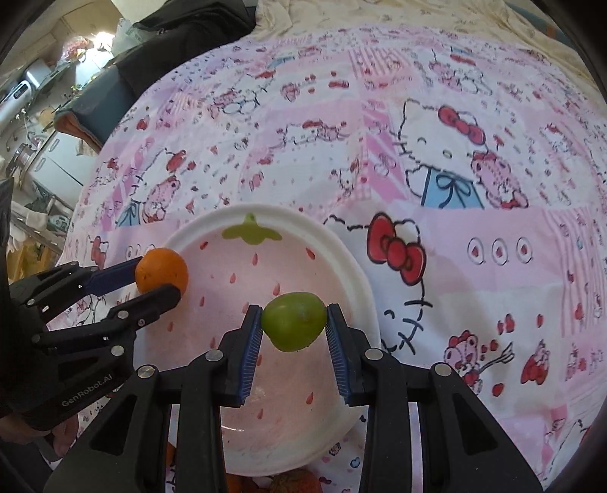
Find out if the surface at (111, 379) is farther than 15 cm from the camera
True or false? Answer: false
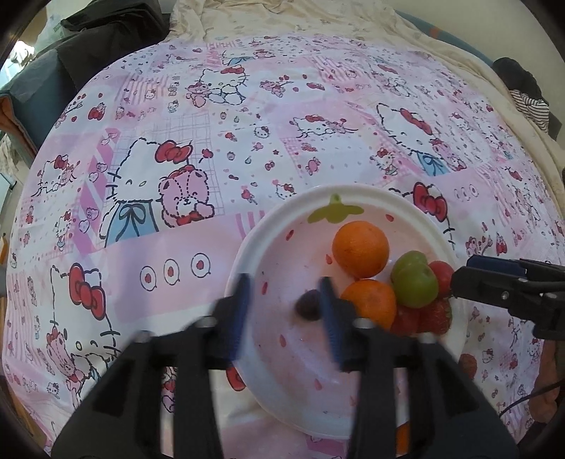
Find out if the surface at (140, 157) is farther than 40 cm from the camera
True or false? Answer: false
